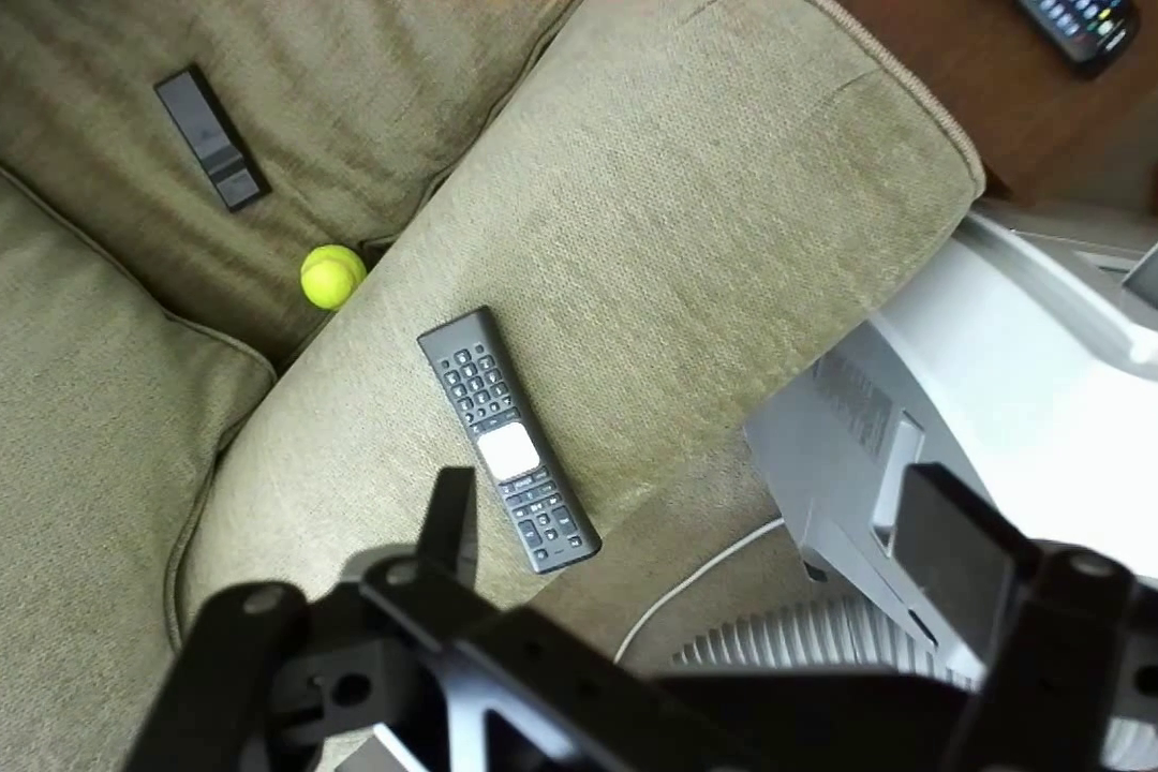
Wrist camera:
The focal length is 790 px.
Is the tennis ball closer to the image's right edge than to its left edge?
no
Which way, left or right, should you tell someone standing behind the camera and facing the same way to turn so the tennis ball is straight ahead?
left
